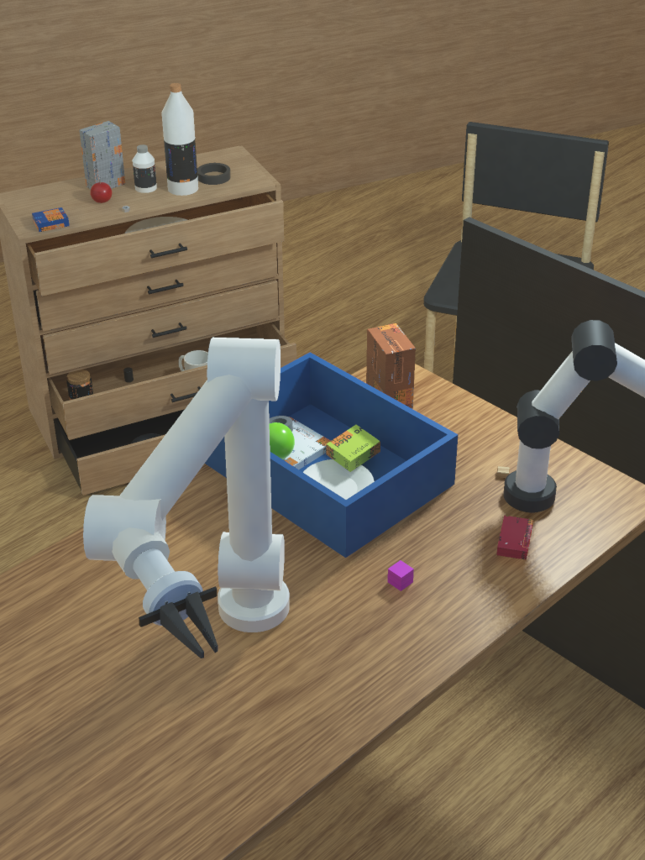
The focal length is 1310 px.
The depth of the block near (401,575) is 7 ft.
A straight line from the block near (401,575) to the point at (514,409) would be 3 ft long.
Between the box near (515,537) and the point at (345,359), the one closer to the camera is the box near (515,537).
The point at (406,72) is at a depth of 17 ft.
Looking through the camera, the point at (359,395) is about 9 ft away.
The point at (495,654) is at a depth of 11 ft.
Of the pair the point at (514,409) and the point at (273,626), the one farther out is the point at (514,409).
